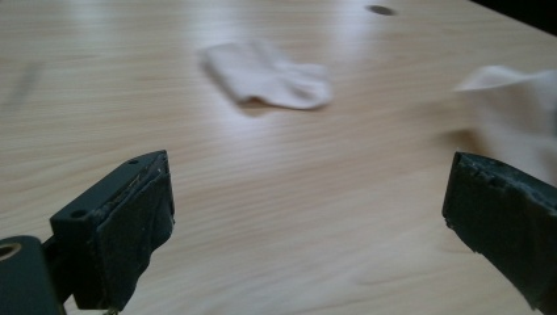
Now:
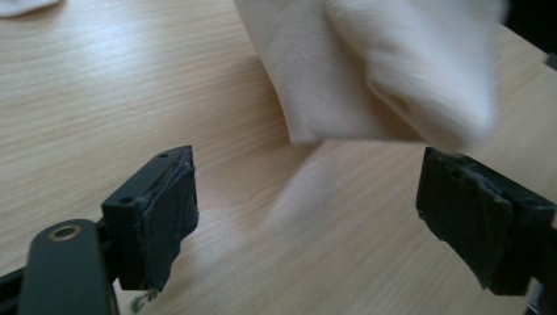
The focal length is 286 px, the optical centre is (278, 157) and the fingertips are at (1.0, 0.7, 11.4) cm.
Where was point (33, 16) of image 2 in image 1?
[321, 109]
